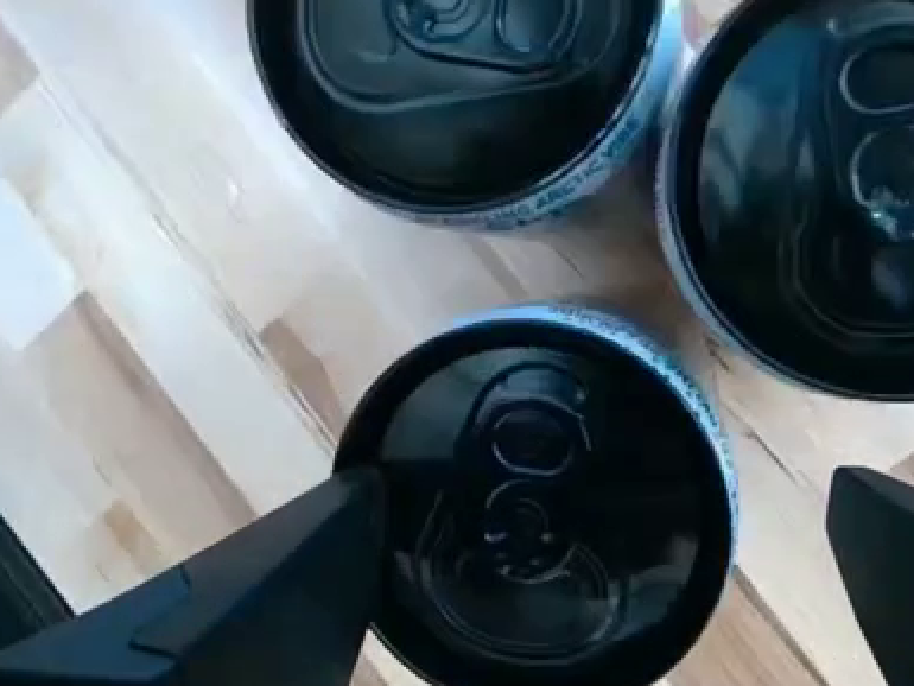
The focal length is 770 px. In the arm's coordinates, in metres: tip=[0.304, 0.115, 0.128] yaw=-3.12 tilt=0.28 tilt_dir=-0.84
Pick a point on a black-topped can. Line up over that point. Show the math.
Black-topped can: pixel (896, 43)
Where the gripper would land: (617, 496)
Gap right in the picture ~ 0.031 m
Gap up in the picture ~ 0.057 m
Picture right, in the arm's axes = (cos(yaw), sin(yaw)) = (cos(-3.12), sin(-3.12)) = (-1.000, -0.022)
Picture up, in the arm's axes = (-sin(yaw), cos(yaw)) = (0.022, -1.000)
Move = gap right * picture right + gap up * picture up = 0.031 * (-1.000, -0.022) + 0.057 * (0.022, -1.000) = (-0.030, -0.058) m
Goal = tip + move = (0.304, 0.115) + (-0.030, -0.058) = (0.274, 0.057) m
Length of the move = sqrt((-0.030)**2 + (-0.058)**2) = 0.065 m
Lined up before moving (within 0.02 m)? 0.065 >= 0.02, so no
